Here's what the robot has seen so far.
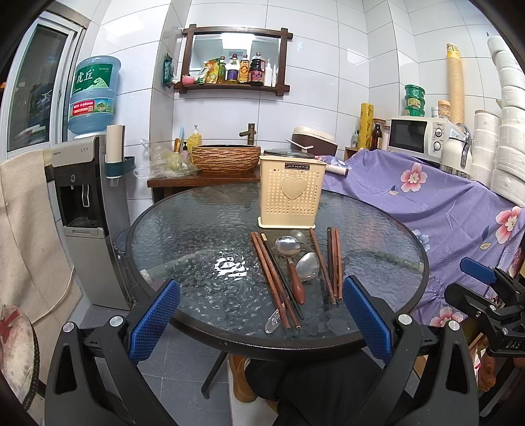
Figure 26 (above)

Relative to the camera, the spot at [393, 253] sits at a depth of 37.2 centimetres.
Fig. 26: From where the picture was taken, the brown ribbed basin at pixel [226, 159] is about 93.0 centimetres away.
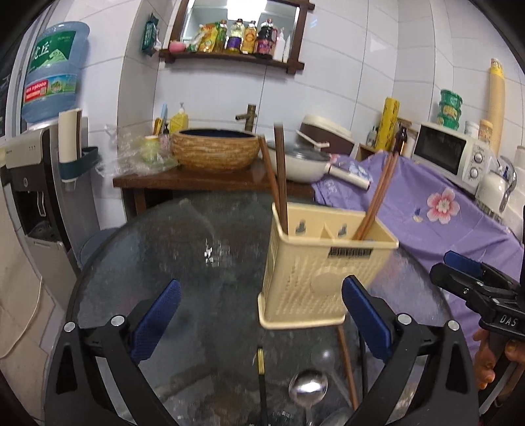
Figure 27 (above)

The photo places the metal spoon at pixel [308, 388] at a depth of 16.0 centimetres.
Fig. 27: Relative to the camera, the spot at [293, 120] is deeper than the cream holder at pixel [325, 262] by 85.6 centimetres.
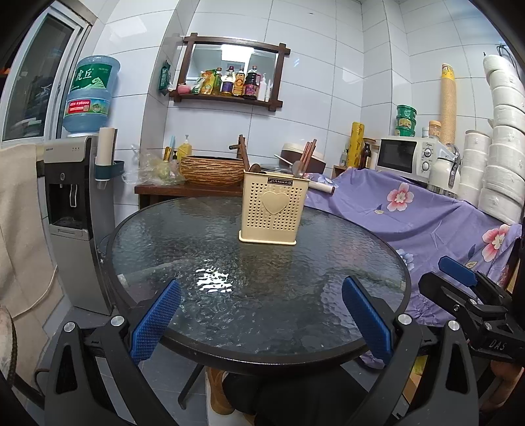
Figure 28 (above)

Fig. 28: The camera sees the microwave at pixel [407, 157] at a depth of 86.8 centimetres.
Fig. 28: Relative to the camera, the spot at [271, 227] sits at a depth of 44.8 centimetres.
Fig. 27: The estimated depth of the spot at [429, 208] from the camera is 63.4 centimetres.
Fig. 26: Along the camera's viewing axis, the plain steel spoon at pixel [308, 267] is 30.0 centimetres out.
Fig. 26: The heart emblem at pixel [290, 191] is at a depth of 42.3 centimetres.
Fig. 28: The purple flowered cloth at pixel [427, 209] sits 65.1 centimetres from the camera.
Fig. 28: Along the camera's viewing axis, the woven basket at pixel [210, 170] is 93.2 centimetres out.
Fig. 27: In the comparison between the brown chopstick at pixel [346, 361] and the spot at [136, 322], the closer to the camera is the spot at [136, 322].
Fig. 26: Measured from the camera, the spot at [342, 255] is 36.6 centimetres away.
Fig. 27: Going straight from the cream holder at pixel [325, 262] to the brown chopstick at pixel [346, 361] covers 15.4 centimetres.
